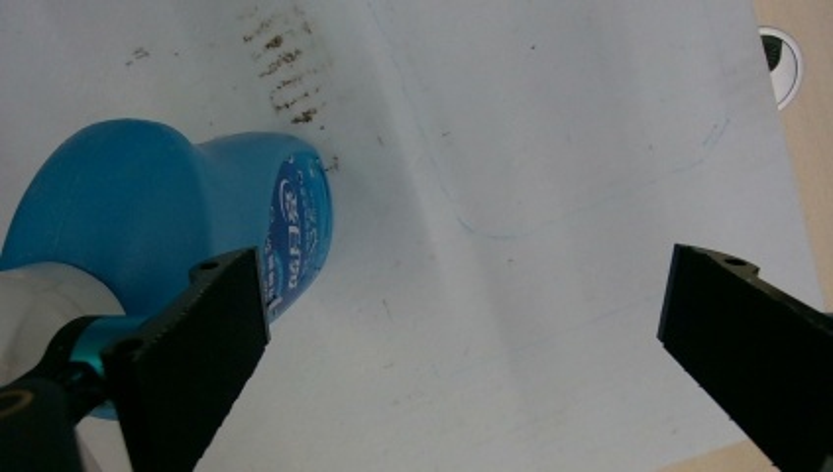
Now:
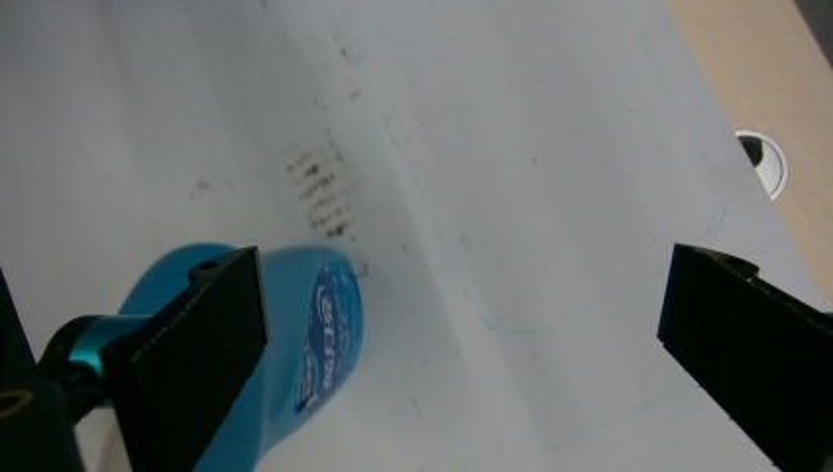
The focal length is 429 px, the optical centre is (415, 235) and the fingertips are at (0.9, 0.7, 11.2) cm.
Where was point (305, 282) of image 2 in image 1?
[266, 174]
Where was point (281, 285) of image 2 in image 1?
[238, 177]
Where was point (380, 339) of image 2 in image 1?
[350, 239]
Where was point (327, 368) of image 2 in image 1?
[292, 269]
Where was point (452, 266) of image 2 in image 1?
[432, 163]
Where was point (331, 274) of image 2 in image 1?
[296, 166]
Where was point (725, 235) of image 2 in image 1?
[723, 147]
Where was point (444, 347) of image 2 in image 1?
[418, 249]
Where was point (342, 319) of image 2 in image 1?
[309, 216]
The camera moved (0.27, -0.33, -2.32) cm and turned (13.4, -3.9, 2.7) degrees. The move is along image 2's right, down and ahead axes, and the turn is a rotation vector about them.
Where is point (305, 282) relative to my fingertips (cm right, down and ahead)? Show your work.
Match in image 1: (266, 174)
Lens distortion: small
Without the rotation = (266, 174) rotated by (-13.4, 3.9, -2.7) degrees = (298, 281)
Disparity in x = 298 − 305 = -7 px, too small to triangulate
Depth ≈ 20.2 cm
Right of the camera = (x − centre x) × depth / focal length = (305 − 415) × 20.2 / 429 = -5.2 cm
Down from the camera = (y − centre y) × depth / focal length = (282 − 235) × 20.2 / 429 = 2.2 cm
Offset = (right, down, depth) − fingertips = (-5.2, 2.2, 20.2) − (0.9, 0.7, 11.2) = (-6.1, 1.5, 9.0) cm
Between the fingers? no
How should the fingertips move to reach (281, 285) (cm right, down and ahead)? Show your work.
Match in image 1: (238, 177)
Lens distortion: small
Without the rotation = (238, 177) rotated by (-13.4, 3.9, -2.7) degrees = (272, 286)
Disparity in x = 272 − 281 = -9 px, too small to triangulate
Depth ≈ 18.6 cm
Right of the camera = (x − centre x) × depth / focal length = (281 − 415) × 18.6 / 429 = -5.8 cm
Down from the camera = (y − centre y) × depth / focal length = (285 − 235) × 18.6 / 429 = 2.2 cm
Offset = (right, down, depth) − fingertips = (-5.8, 2.2, 18.6) − (0.9, 0.7, 11.2) = (-6.7, 1.5, 7.4) cm
Between the fingers? no
